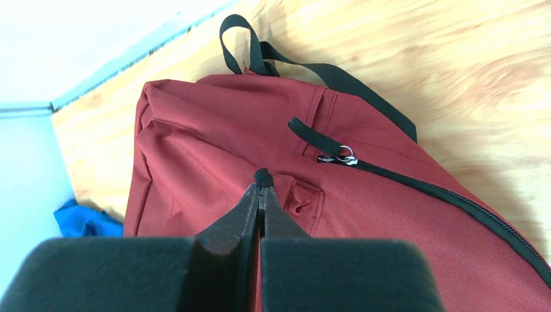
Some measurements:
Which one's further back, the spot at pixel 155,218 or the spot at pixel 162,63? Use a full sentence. Given the spot at pixel 155,218 and the spot at pixel 162,63, the farther one from the lens is the spot at pixel 162,63.
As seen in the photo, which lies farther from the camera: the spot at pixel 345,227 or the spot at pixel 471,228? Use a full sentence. Of the spot at pixel 345,227 and the spot at pixel 471,228, the more distant from the viewpoint is the spot at pixel 345,227.
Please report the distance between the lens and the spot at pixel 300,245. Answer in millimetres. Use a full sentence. Seen from the camera, the spot at pixel 300,245 lies at a depth of 33 mm.
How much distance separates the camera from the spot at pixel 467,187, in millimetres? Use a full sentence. The distance between the lens and the spot at pixel 467,187 is 214 mm.
